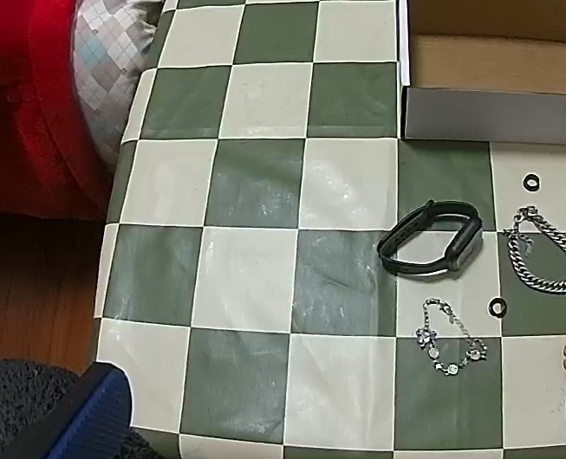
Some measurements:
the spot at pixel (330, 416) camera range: 35.3 centimetres
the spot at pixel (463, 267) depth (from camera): 37.5 centimetres
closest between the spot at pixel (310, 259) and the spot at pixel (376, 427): The spot at pixel (376, 427)
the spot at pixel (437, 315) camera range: 36.6 centimetres
